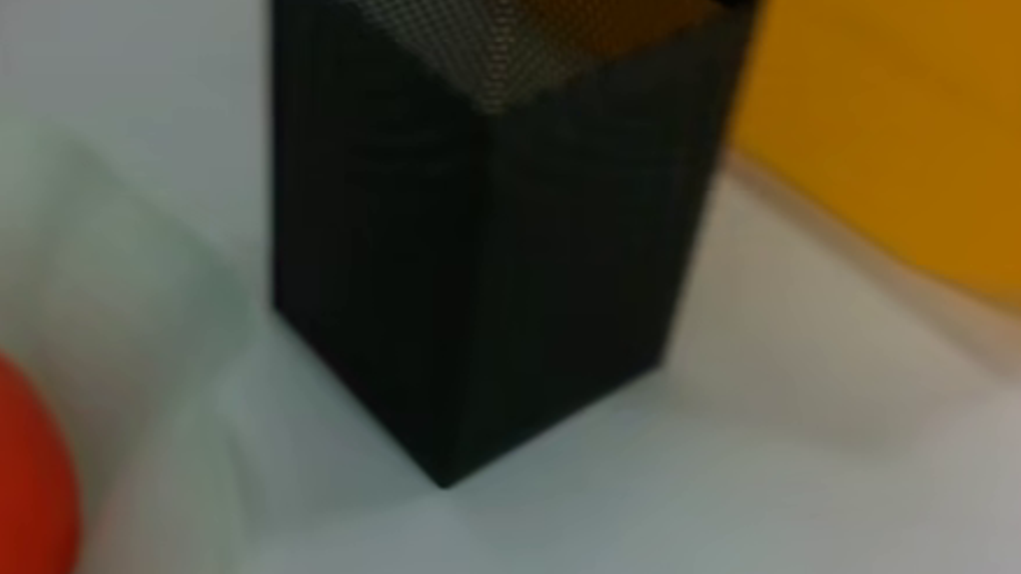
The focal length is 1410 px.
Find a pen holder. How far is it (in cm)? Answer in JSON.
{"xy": [503, 63], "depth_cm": 33.4}
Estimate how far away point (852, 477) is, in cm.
33.2
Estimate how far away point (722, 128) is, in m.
0.298
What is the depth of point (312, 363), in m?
0.352
